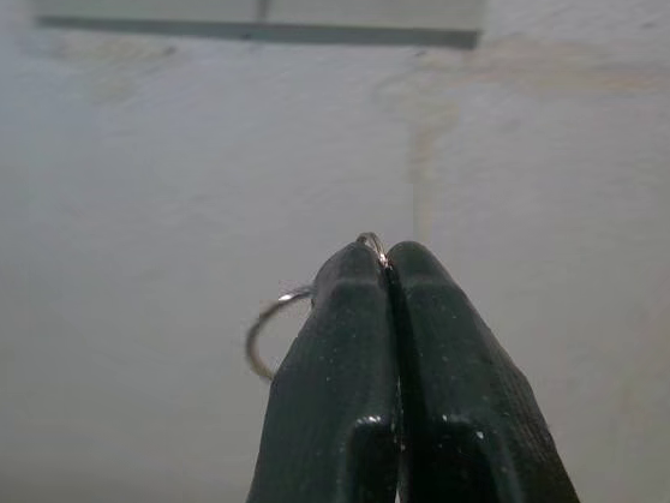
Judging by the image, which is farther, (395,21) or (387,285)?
(395,21)

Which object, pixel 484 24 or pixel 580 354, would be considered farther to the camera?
pixel 580 354

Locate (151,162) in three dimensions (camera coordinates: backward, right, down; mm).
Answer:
(-371, -141, -69)

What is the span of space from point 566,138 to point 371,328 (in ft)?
1.038

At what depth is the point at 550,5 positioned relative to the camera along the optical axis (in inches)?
11.21

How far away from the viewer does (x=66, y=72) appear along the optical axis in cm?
33.8

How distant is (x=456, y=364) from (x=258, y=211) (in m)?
0.334

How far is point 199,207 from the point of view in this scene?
0.388 metres

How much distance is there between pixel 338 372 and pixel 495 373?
2.0 cm

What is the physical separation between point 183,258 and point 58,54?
0.583ft

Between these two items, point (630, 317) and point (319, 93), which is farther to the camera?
point (630, 317)

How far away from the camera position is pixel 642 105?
0.313 meters

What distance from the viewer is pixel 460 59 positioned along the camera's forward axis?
1.008 ft

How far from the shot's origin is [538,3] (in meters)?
0.284

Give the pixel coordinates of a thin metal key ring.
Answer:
(268,331)

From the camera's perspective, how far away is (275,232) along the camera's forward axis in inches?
15.49

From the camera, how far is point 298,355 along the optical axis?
67 mm

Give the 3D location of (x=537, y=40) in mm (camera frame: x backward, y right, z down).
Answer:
(-297, 126, -132)
